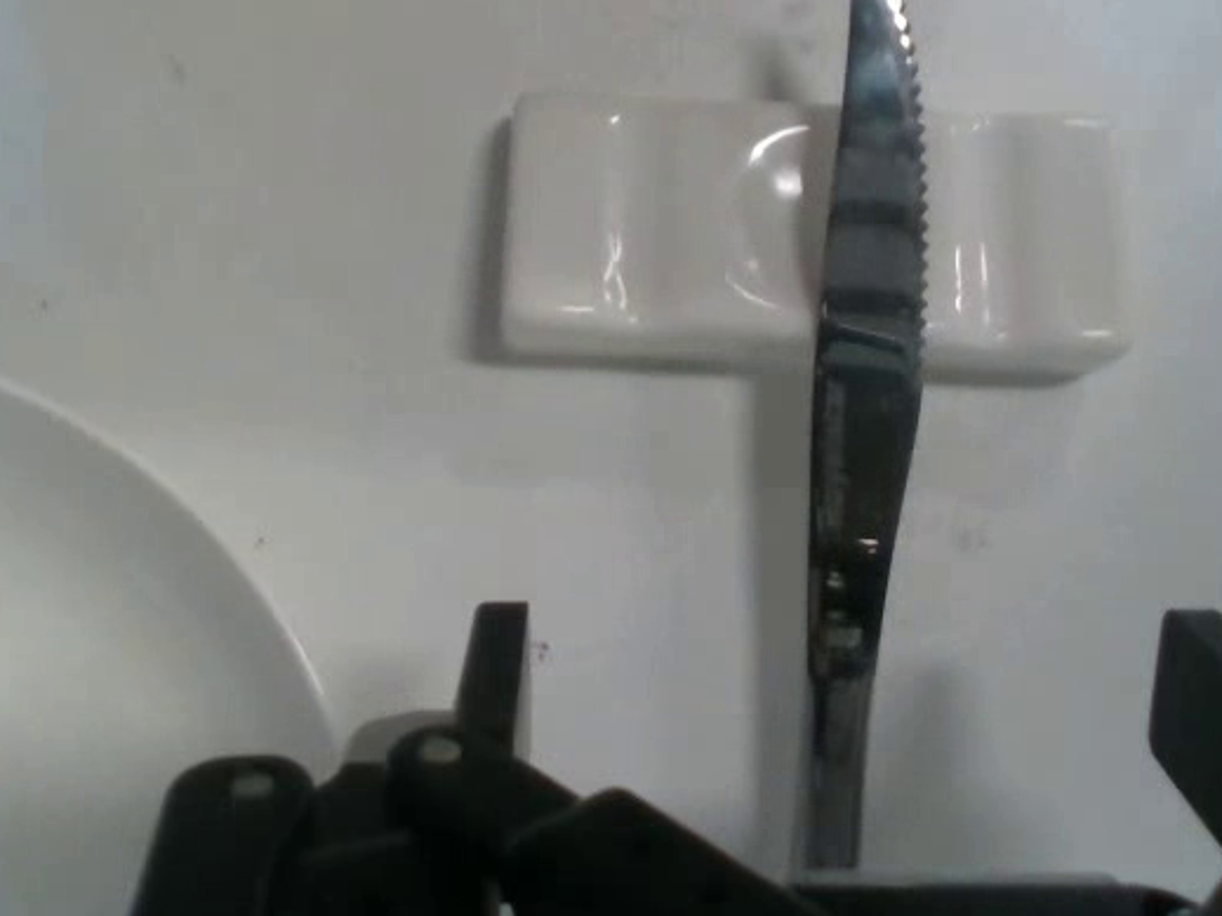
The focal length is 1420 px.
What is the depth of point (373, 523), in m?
0.233
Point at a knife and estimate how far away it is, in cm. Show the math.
Location: (869, 323)
Endpoints: (812, 397), (920, 404)
Apparent size = sqrt((920 - 812)^2 + (404 - 397)^2) = 108 px
True size: about 1.7 cm
Distance from the camera = focal length * true size / apparent size = 1420 * 1.7 / 108 = 22.4 cm
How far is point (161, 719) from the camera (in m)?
0.220
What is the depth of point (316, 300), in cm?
23.8
